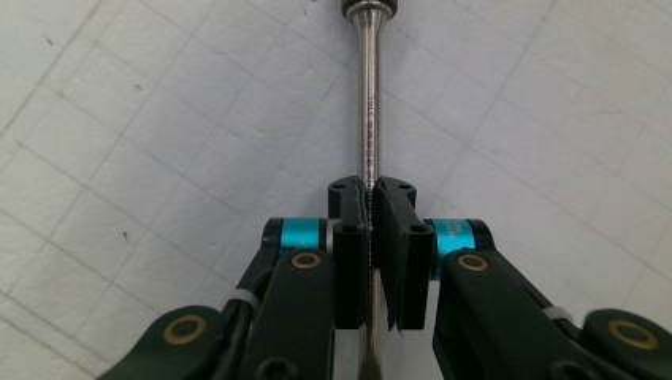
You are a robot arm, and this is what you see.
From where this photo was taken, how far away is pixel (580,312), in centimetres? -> 11.2 centimetres
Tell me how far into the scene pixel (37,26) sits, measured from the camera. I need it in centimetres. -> 11.0 centimetres
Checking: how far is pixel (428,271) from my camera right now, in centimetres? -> 7.4 centimetres
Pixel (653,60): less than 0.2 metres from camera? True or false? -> true
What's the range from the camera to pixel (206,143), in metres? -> 0.110 metres
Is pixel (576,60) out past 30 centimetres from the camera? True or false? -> false
